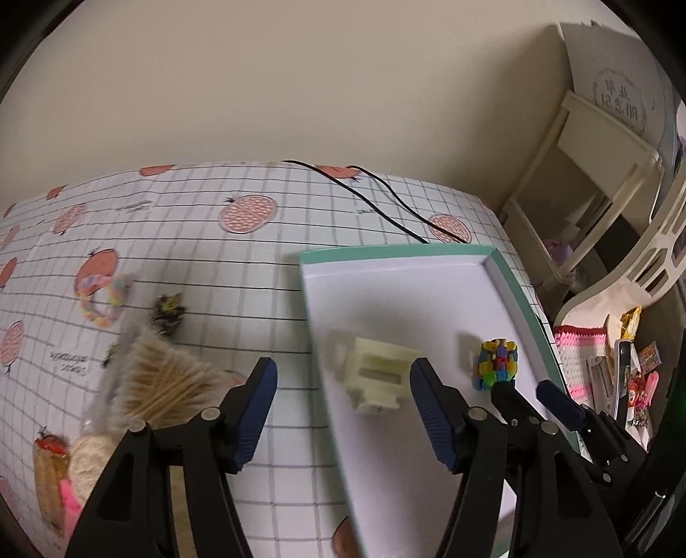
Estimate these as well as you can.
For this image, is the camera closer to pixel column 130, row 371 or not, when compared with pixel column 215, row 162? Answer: Yep.
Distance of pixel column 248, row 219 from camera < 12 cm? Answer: Nope.
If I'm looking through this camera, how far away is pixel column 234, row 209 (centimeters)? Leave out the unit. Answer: 27.6
